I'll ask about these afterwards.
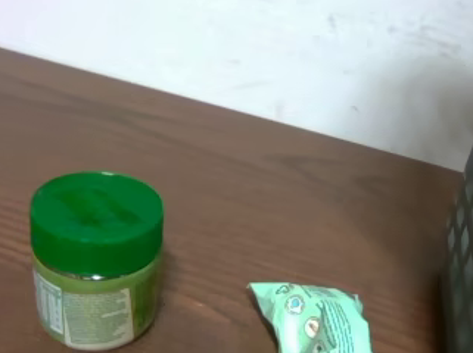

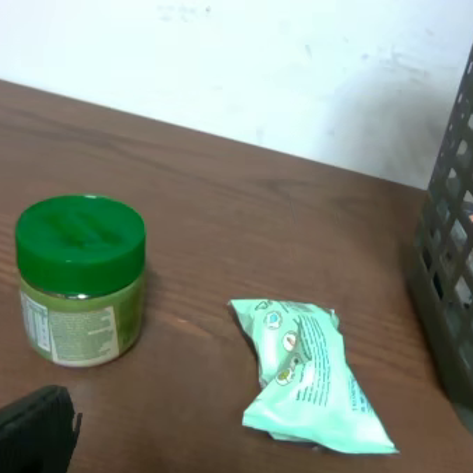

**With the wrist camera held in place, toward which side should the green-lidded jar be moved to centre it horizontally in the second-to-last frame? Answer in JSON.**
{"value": "right"}

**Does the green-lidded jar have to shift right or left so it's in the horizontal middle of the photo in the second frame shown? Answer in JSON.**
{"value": "right"}

